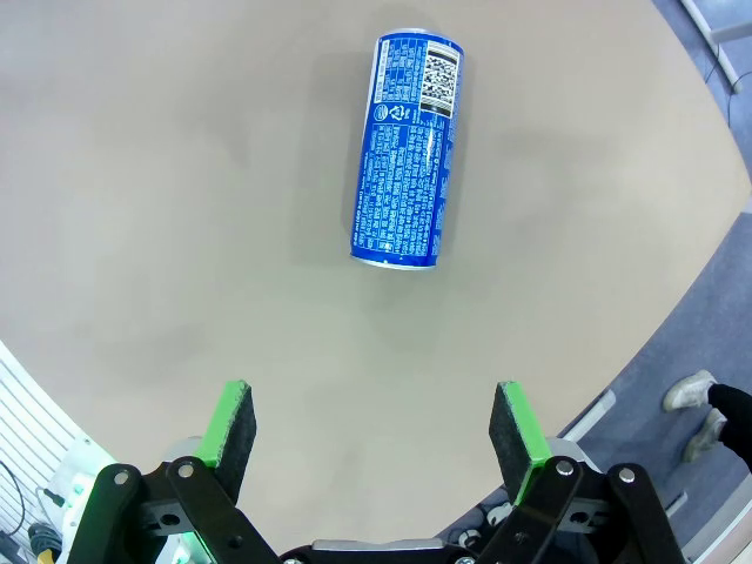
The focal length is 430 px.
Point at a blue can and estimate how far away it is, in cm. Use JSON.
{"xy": [416, 73], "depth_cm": 20.8}
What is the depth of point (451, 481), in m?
0.33
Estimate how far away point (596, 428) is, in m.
1.38
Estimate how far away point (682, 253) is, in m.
0.31
